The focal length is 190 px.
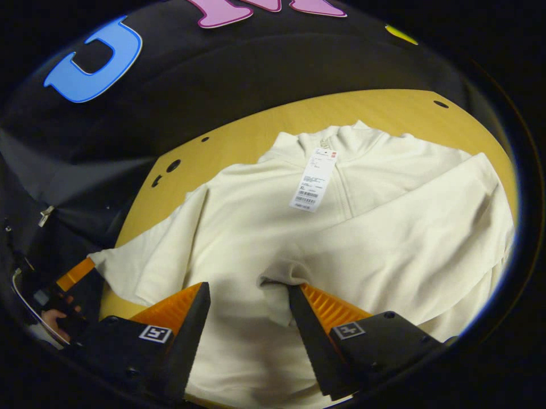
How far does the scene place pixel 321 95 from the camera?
1.468 ft

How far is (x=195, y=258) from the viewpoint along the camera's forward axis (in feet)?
0.757

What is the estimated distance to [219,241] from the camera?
0.781ft

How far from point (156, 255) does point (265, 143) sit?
1.045 feet

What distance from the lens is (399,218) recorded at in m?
0.168

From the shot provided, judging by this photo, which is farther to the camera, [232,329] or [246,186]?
[246,186]

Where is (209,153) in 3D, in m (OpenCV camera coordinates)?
(-0.161, -0.153, 0.433)

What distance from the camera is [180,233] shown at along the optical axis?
23.2cm

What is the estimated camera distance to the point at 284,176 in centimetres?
27.1

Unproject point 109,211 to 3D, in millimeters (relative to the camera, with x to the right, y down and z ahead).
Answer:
(-690, 27, 547)

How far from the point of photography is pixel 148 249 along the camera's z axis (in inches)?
11.34

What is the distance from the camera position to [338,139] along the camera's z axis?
282 millimetres

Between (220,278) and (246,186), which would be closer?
(220,278)

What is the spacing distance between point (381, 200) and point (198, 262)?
258mm

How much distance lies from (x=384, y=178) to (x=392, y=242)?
4.11 inches

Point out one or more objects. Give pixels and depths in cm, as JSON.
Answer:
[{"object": "wooden table", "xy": [241, 136], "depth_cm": 43.0}, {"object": "cream garment", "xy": [241, 238], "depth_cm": 23.1}, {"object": "paper tag", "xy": [314, 179], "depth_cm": 25.1}]

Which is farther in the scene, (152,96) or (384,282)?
(152,96)

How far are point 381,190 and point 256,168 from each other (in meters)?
0.193
